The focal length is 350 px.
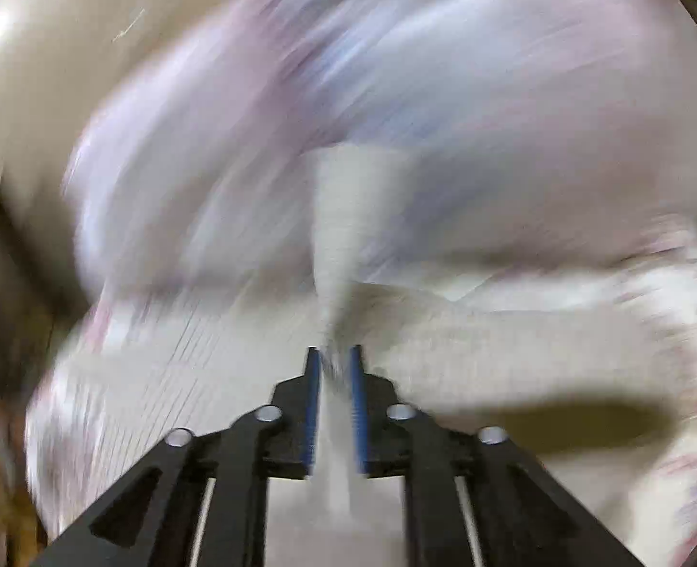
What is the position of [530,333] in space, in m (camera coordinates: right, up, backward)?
(0.161, -0.044, -0.241)

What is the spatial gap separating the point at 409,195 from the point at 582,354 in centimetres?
21.1

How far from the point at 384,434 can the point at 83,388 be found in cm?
53.7

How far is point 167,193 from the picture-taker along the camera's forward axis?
0.317 meters

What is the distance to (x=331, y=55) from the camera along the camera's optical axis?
0.738 feet

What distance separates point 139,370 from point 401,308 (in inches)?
13.66

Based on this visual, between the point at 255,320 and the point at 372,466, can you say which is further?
the point at 255,320

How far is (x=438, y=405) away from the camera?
0.219m

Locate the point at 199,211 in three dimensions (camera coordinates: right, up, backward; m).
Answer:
(-0.171, 0.083, -0.324)

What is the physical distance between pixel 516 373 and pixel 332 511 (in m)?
0.173

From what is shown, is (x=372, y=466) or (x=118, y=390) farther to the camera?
(x=118, y=390)

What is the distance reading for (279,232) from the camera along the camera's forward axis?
1.064ft

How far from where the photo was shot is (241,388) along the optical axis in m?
0.283

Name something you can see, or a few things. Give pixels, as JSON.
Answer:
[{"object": "beige sweater sleeve", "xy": [336, 237]}]

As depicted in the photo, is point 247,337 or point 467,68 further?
point 247,337

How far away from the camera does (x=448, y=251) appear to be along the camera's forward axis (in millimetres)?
297

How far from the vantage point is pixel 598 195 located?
23.6 centimetres

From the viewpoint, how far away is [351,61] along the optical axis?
0.731ft
